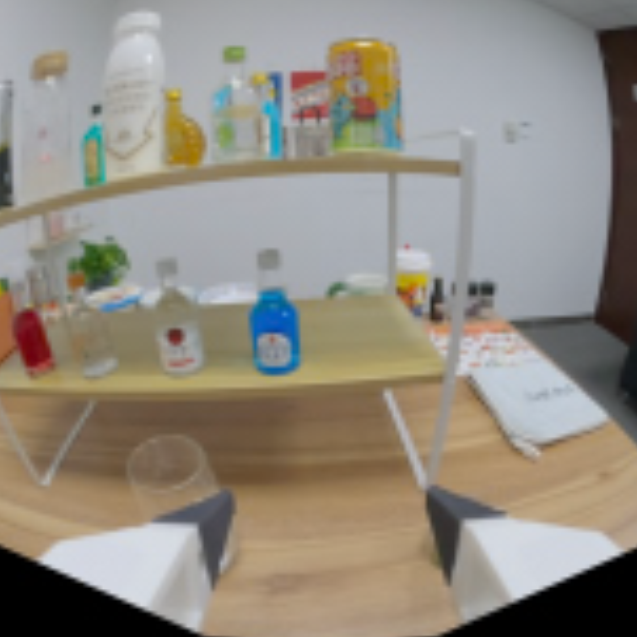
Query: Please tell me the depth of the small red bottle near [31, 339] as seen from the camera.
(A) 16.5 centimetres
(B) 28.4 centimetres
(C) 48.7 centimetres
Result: (B) 28.4 centimetres
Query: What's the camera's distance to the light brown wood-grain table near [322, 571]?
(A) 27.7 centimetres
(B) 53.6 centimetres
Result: (A) 27.7 centimetres
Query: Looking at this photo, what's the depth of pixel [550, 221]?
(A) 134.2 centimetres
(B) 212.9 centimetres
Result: (B) 212.9 centimetres
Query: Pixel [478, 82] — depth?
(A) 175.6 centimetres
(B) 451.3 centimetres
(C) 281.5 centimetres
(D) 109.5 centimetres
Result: (A) 175.6 centimetres
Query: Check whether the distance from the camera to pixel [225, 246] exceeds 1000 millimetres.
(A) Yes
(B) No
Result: (A) Yes
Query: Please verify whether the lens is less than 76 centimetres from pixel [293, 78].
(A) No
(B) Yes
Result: (A) No
